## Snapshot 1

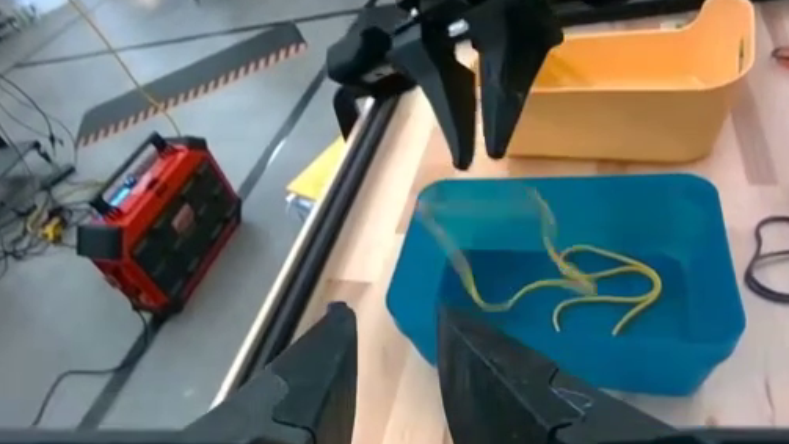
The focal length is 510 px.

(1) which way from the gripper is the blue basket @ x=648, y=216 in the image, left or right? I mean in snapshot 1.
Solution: Right
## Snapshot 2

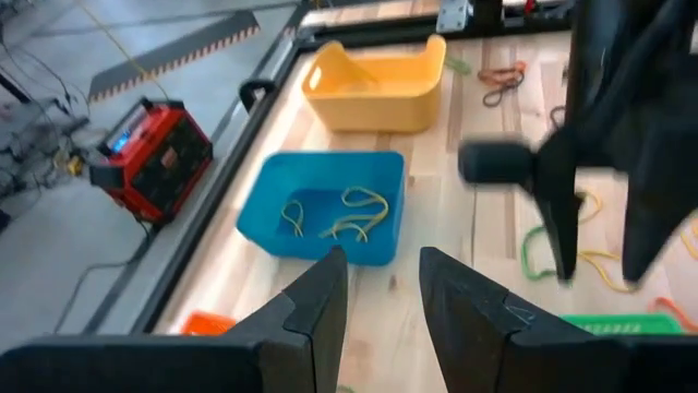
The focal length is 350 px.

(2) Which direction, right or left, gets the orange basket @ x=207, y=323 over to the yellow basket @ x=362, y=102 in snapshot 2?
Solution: Right
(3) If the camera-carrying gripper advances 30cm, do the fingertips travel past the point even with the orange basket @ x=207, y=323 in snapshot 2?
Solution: Yes
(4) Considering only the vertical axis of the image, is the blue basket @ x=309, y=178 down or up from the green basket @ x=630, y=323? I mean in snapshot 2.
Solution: Up
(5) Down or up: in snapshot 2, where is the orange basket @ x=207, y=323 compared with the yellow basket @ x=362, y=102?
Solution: Down
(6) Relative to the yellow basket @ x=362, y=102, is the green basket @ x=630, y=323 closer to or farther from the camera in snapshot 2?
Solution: Closer
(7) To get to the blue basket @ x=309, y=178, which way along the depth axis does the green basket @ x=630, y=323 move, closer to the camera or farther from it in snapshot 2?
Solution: Farther
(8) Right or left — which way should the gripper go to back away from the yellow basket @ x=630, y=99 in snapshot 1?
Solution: Left
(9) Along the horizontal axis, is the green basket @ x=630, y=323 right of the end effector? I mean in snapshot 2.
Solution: Yes
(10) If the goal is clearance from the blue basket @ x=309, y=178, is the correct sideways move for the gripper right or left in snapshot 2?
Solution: Right
